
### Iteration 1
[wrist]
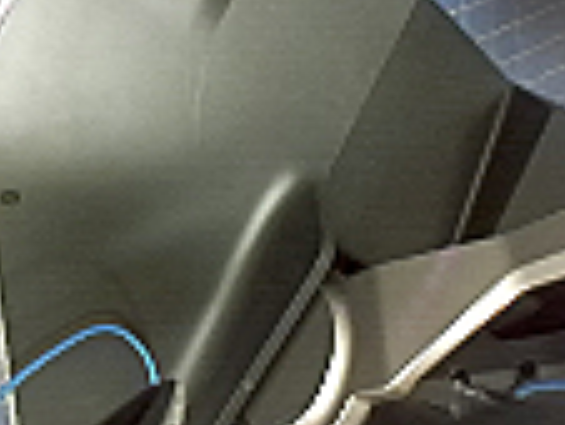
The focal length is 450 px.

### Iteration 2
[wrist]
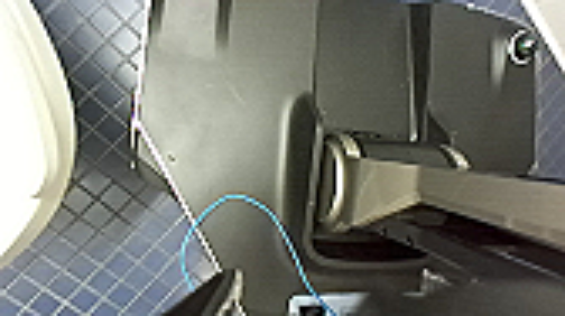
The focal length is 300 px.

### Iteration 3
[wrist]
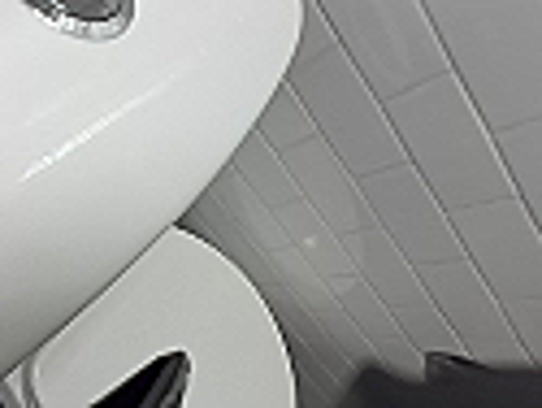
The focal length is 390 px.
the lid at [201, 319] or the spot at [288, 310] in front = the lid at [201, 319]
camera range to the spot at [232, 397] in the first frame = 29 centimeters
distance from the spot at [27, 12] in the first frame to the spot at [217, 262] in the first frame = 18 centimeters
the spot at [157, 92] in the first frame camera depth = 27 centimeters
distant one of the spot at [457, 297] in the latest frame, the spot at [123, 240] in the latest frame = the spot at [457, 297] in the latest frame
